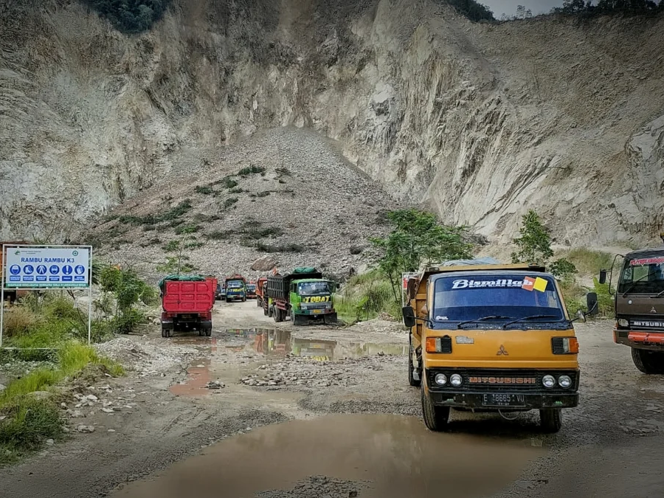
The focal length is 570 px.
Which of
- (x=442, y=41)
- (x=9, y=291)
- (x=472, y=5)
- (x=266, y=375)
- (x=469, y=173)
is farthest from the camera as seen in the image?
(x=472, y=5)

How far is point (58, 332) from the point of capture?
48.6 feet

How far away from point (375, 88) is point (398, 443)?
6481 centimetres

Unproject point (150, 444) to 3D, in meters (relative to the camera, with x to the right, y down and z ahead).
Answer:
(-2.10, 2.26, 6.48)

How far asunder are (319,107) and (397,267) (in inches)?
2107

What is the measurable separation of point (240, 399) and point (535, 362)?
15.3 ft

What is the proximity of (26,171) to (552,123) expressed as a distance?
4430 cm

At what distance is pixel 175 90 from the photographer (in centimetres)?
6878

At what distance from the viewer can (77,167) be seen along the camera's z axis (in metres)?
55.6

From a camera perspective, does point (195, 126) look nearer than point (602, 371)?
No

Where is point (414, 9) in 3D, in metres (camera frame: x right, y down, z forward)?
(9.24, -27.12, 65.92)

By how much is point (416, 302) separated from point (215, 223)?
1787 inches

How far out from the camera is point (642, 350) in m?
11.0

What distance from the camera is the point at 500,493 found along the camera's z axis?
201 inches

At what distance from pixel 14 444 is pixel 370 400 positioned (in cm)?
503

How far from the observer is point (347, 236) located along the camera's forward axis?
49943 millimetres

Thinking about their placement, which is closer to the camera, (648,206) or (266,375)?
(266,375)

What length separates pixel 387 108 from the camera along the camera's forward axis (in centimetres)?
6524

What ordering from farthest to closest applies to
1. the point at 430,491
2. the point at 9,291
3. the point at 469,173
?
the point at 469,173
the point at 9,291
the point at 430,491

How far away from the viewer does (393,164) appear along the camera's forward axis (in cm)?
6157

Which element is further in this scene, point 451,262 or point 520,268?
point 451,262

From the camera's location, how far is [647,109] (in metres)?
33.3

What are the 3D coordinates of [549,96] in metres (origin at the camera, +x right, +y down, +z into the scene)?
(15.42, -10.90, 42.21)
